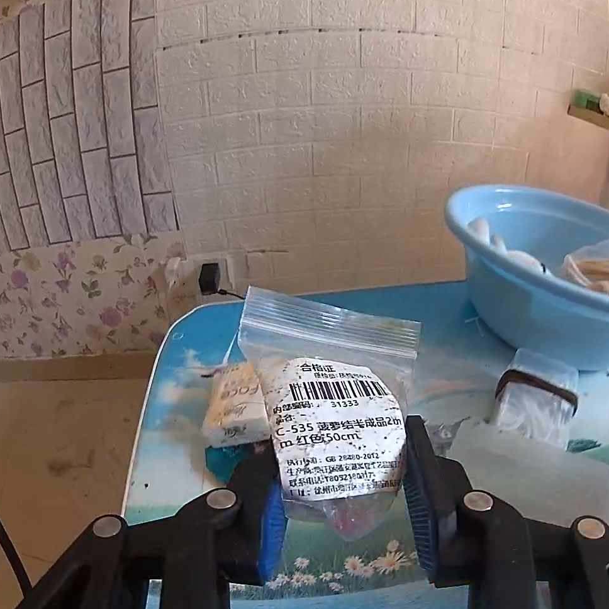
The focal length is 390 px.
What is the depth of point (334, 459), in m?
0.10
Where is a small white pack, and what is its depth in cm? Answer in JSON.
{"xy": [237, 415], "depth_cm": 21.5}
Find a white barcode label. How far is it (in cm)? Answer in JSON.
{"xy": [338, 435], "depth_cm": 9.9}
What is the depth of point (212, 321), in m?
0.34
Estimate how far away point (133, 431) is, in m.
0.87
